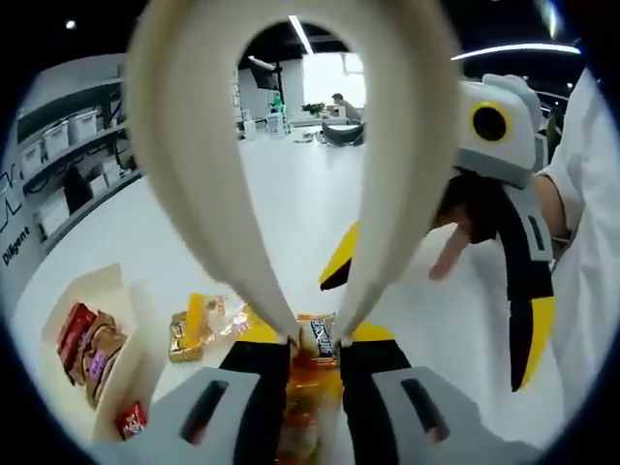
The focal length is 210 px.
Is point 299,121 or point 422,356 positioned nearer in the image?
point 422,356

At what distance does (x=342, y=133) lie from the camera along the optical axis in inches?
25.39

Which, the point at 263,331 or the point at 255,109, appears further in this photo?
the point at 255,109

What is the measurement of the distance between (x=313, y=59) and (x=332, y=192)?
4.64 m

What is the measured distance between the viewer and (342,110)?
295.6 centimetres

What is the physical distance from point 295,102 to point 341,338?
14.602 ft

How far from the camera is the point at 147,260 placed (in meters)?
0.20

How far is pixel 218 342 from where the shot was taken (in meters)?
0.12

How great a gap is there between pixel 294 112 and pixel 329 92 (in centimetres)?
98.6

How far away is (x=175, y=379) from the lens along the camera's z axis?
3.43 inches

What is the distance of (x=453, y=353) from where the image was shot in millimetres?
96

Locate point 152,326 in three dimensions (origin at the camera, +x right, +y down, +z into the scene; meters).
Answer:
(-0.139, 0.082, 0.120)

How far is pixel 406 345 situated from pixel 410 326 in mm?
16

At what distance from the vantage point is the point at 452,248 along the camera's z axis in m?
0.16

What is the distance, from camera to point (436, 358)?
0.10 metres

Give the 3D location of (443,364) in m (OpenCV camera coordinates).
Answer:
(0.083, 0.085, 0.091)

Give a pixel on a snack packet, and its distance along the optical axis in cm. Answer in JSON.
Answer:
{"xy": [317, 337], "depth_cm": 10.2}

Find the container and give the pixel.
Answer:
(131,320)

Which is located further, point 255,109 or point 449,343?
point 255,109
